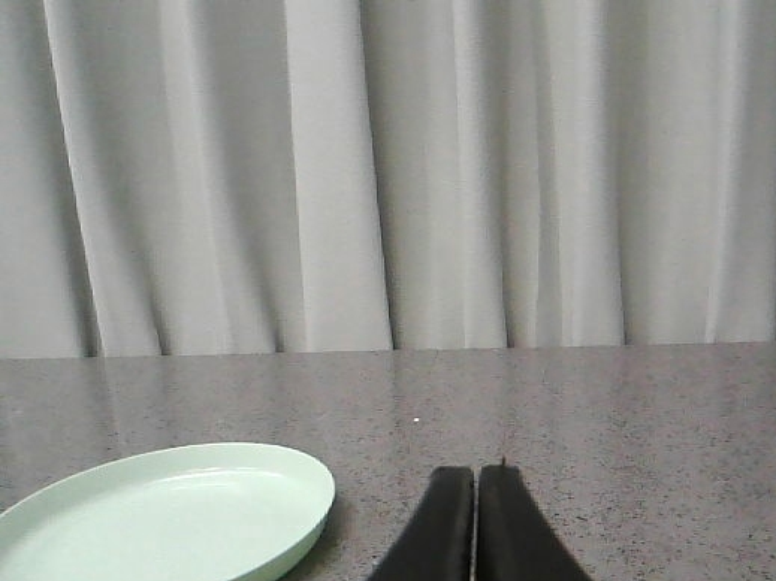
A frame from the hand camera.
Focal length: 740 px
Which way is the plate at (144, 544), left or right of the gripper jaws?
Left

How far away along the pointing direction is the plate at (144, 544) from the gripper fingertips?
22.8cm

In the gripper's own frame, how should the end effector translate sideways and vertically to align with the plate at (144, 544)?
Left 17.4cm / down 17.8cm

